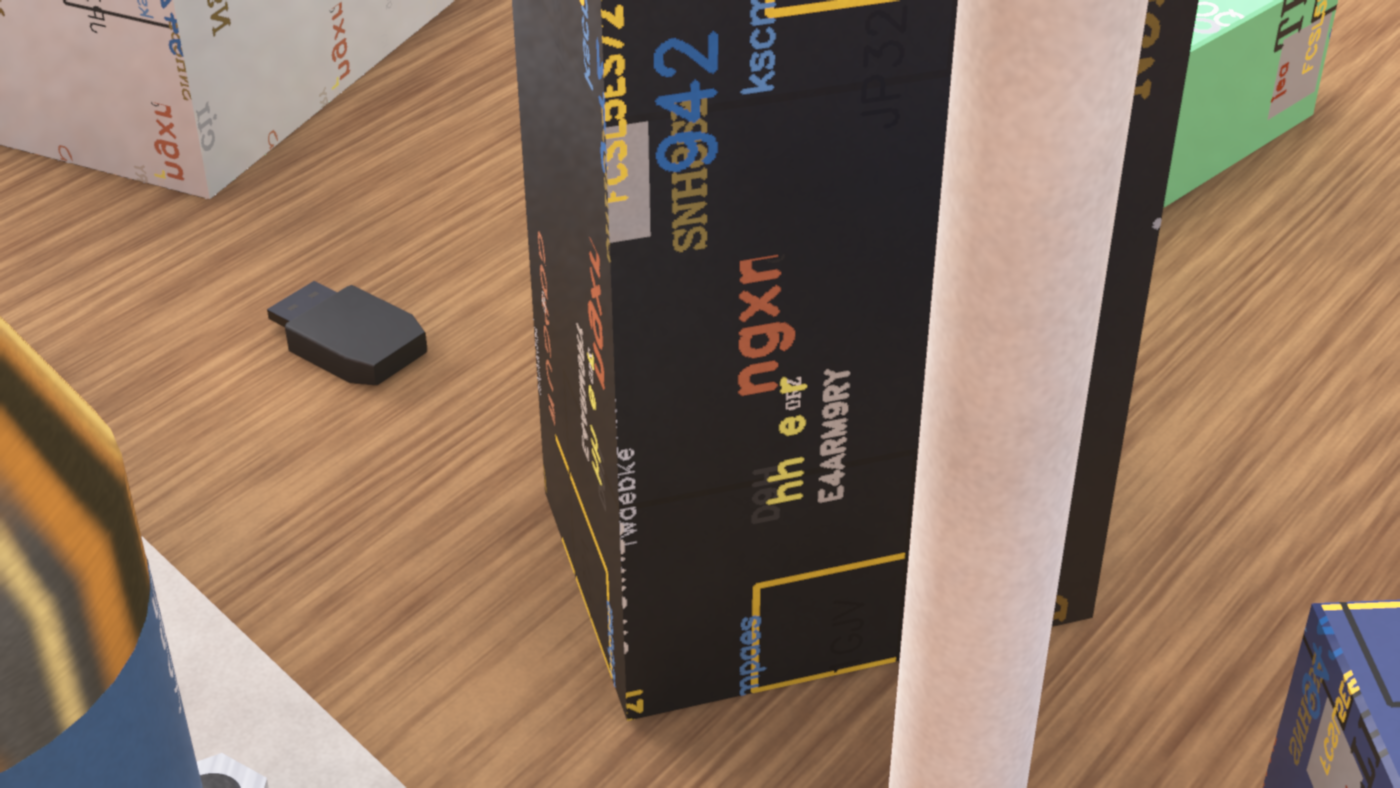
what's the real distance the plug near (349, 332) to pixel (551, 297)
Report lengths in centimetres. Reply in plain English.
It comes to 9.6 cm.

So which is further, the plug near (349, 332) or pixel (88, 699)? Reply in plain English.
The plug near (349, 332) is farther.

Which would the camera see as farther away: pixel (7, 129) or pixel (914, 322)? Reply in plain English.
The more distant is pixel (7, 129).

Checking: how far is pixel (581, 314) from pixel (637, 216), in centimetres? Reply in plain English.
Around 3.7 cm.

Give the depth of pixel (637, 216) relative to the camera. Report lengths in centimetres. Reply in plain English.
It's 26.7 cm away.

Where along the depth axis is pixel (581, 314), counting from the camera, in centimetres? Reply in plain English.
About 30.0 cm from the camera.

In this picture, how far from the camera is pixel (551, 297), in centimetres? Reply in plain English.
I'd estimate 32.5 cm.

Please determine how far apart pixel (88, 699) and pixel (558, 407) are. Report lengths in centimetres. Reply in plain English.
I get 15.7 cm.

